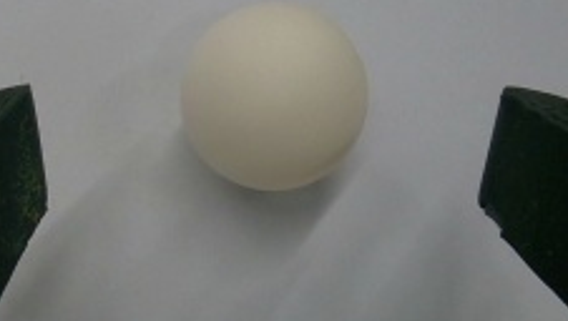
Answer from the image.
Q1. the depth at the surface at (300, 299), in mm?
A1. It's about 121 millimetres away.

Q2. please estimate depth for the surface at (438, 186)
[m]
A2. 0.143 metres from the camera.

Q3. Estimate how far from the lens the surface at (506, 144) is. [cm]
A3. 10.0 centimetres, roughly.

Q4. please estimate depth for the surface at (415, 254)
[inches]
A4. Roughly 5.2 inches from the viewpoint.

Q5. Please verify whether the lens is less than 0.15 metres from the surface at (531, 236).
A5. yes

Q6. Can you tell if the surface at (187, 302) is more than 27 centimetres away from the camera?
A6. no

